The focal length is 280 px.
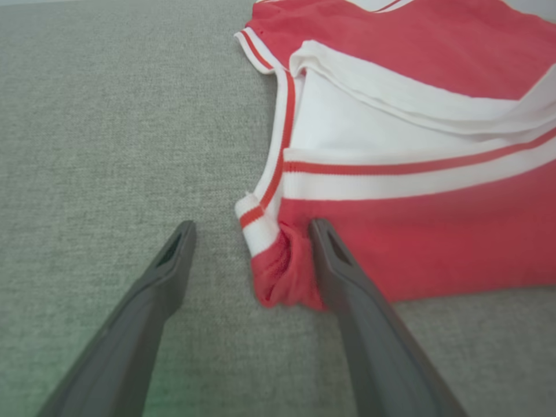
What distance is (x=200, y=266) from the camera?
0.307 feet

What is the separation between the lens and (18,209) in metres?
0.094

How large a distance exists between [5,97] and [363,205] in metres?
0.179

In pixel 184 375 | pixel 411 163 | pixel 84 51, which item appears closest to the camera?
pixel 184 375

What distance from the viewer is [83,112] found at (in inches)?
4.84

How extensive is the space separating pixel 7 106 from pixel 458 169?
0.210 metres

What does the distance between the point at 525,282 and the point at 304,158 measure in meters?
0.095

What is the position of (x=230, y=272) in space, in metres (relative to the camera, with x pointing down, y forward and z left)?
(0.022, 0.094, 0.016)

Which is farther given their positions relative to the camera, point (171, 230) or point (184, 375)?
point (171, 230)

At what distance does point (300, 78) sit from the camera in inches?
5.85

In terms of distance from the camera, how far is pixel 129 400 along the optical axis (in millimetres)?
55

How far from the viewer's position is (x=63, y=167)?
0.106m

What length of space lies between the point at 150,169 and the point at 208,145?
0.027 m

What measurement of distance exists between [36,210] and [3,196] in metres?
0.017

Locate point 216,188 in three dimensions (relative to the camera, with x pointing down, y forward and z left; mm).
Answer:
(-8, 109, 25)

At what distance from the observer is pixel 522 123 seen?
5.69 inches

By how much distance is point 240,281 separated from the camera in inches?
3.67

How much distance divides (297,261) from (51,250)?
0.086 m

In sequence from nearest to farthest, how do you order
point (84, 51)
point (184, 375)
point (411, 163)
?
point (184, 375)
point (411, 163)
point (84, 51)

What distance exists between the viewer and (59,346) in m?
0.076

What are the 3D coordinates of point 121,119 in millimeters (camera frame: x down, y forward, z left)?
(-42, 123, 72)

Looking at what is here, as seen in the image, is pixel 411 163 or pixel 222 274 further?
pixel 411 163
